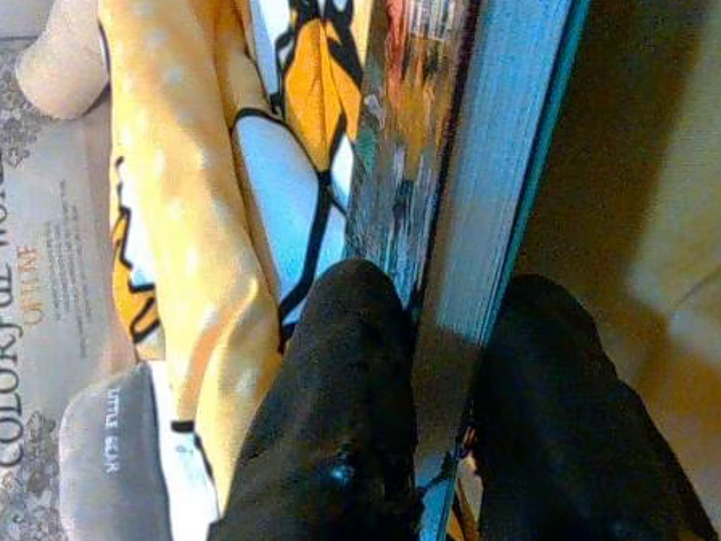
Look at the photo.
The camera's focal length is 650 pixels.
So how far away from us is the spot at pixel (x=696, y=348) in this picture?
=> Around 97 mm
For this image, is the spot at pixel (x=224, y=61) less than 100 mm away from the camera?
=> No
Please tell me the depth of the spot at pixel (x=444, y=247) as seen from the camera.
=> Around 73 mm
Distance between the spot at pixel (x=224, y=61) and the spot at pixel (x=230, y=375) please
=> Around 176 mm
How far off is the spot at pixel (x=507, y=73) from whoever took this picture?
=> Around 63 mm
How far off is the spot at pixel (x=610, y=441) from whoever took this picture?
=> Around 64 mm
